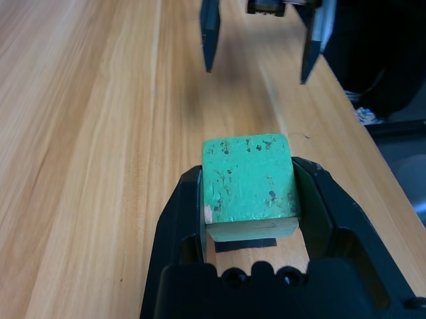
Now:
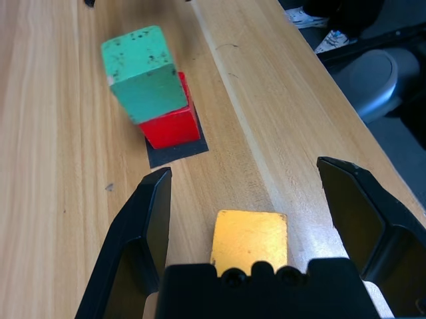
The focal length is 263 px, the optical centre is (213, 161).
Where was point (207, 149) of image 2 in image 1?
[275, 244]
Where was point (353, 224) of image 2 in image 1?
on the gripper
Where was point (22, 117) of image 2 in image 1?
[91, 164]
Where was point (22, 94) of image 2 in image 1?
[94, 139]
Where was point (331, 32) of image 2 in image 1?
[361, 108]
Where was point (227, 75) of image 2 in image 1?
hidden
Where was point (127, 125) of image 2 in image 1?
hidden
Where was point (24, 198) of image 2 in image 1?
[82, 254]
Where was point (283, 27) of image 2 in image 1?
[354, 128]
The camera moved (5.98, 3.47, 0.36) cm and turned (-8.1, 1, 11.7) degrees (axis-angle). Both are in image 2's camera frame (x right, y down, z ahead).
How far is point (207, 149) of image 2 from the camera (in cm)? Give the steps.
In image 1: (275, 244)
Lens distortion: small
Without the rotation = (275, 244) rotated by (8.1, -1, -11.7) degrees = (280, 191)
Parallax in x = 280 − 207 = 73 px
Pixels from centre = 280 − 213 = 67 px
Depth = (focal length × move right − pixels from centre × move ahead) / parallax = (263 × 5.98 − 67 × 0.36) / 73 = (1572.74 − 24.12) / 73 = 1548.62 / 73 = 21.2 cm
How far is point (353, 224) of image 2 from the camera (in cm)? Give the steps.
In image 1: it moves with the camera, so can't triangulate
Depth by eye ≈ 9.2 cm
